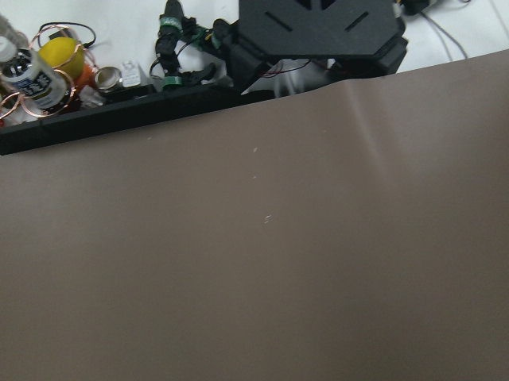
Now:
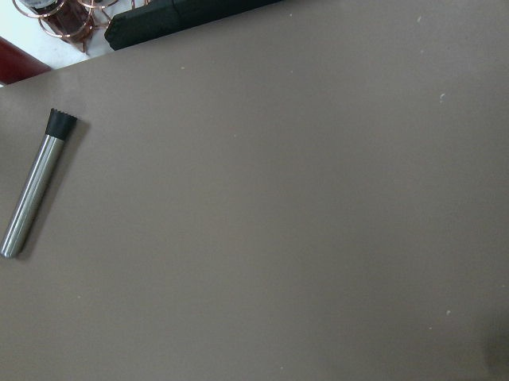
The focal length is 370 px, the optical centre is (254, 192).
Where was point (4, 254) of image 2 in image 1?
out of view
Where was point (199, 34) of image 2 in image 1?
[70, 147]
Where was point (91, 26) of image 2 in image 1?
out of view
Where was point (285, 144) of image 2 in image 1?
[128, 250]
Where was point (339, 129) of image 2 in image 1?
[177, 240]
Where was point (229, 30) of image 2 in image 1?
[96, 146]
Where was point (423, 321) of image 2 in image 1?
out of view
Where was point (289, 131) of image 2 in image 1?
[133, 238]
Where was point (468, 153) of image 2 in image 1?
[287, 271]
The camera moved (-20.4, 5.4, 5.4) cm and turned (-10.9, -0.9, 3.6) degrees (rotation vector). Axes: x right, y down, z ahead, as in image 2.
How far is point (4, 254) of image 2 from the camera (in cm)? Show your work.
In image 1: out of view, so can't triangulate
Depth ≈ 47.6 cm
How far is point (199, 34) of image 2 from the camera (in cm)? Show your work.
In image 1: (70, 147)
Lens distortion: small
Corrected for the turn = (70, 147) rotated by (10.9, 0.9, -3.6) degrees = (65, 86)
Disparity in x = 65 − 199 = -134 px
Pixels from centre = 65 − 254 = -189 px
Depth = (focal length × move right − pixels from centre × move ahead) ÷ disparity = (370 × (-20.4) − (-189) × 5.4) ÷ (-134) = (-7548 − (-1020.6)) ÷ (-134) = -6527.4 ÷ (-134) = 48.7 cm
